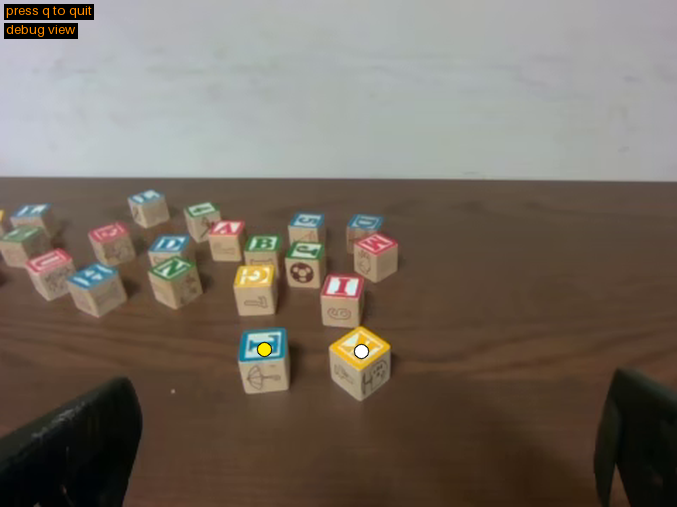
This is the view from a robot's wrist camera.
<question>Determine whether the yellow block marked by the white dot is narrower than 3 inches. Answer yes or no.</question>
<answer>yes</answer>
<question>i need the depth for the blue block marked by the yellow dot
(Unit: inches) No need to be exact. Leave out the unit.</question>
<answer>12</answer>
